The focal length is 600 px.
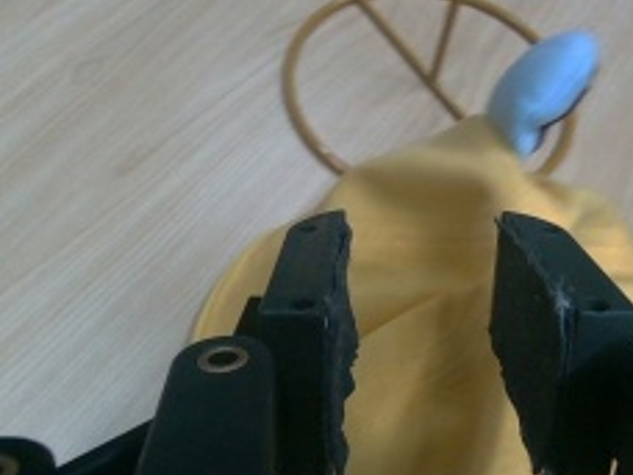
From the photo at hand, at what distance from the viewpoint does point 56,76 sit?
1.045 ft

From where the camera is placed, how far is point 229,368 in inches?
2.81

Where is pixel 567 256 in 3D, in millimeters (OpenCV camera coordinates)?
(37, 3, 87)

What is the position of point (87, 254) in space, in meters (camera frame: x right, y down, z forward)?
(-0.098, 0.007, 0.270)

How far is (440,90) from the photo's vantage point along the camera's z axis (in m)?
0.32

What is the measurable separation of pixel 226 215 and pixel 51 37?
0.477 ft

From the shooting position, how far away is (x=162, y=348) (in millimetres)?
251

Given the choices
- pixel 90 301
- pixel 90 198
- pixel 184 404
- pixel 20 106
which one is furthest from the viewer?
pixel 20 106

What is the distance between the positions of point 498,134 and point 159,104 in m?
0.21

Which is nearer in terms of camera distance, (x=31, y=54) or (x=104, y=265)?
(x=104, y=265)

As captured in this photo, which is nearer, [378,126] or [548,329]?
[548,329]

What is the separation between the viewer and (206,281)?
0.27 metres

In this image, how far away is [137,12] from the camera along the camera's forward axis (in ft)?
1.13

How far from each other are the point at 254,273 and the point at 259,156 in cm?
6.6

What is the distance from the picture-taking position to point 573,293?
0.08 metres

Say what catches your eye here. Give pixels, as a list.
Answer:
- yellow cloth (445, 190)

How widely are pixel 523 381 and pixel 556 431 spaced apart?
0.036ft

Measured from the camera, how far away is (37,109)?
307 millimetres
